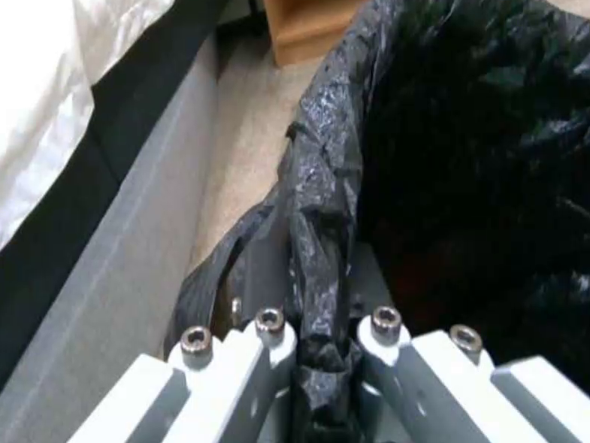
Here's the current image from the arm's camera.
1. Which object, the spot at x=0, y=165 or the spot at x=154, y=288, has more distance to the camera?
The farther one is the spot at x=154, y=288.
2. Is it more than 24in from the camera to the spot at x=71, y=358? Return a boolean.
False
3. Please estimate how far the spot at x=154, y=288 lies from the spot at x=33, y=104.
11.2in
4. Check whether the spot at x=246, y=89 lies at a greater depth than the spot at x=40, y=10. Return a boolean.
True
